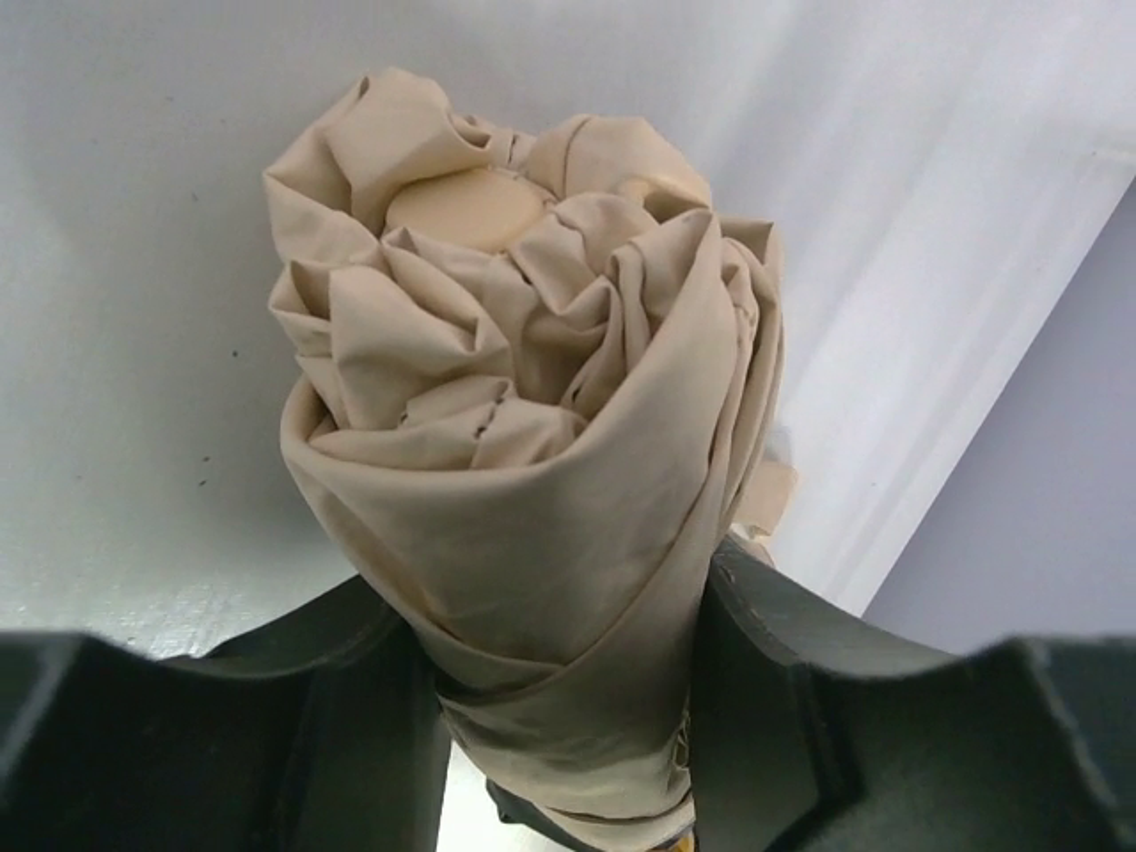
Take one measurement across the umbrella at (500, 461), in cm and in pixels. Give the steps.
True size ≈ 9.6 cm
Edges: (466, 754), (538, 136)
Size in the image = √((538 - 466)² + (754 - 136)²) = 622 px
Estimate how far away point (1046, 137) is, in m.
0.340
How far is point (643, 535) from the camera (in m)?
0.091
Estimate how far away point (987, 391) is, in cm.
62.4
